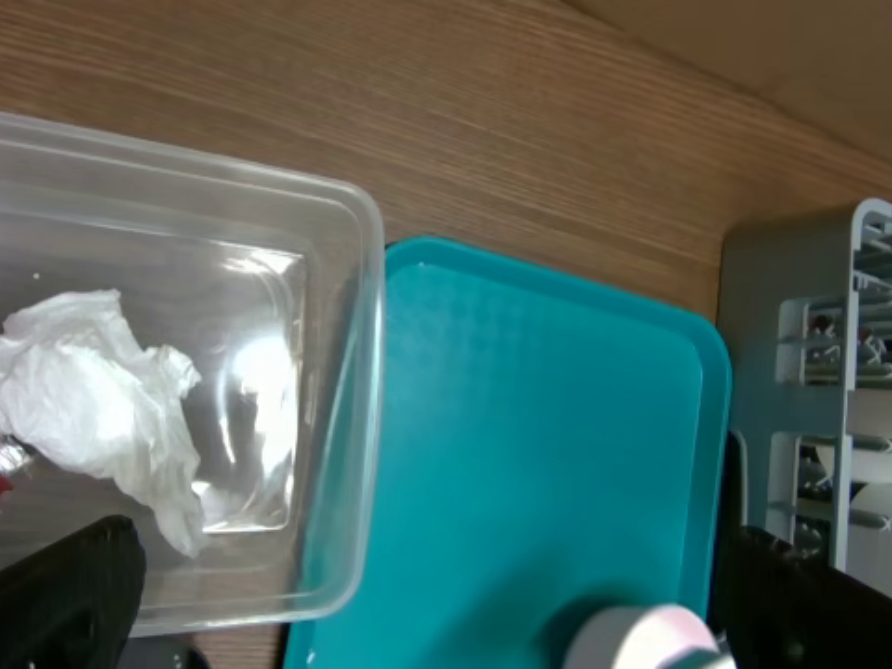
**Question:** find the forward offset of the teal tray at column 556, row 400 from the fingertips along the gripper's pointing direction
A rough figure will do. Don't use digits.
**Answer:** Two hundred eighty-six millimetres.

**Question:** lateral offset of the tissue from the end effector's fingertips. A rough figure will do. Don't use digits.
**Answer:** One hundred fifty-four millimetres left.

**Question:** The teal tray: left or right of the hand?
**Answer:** Right.

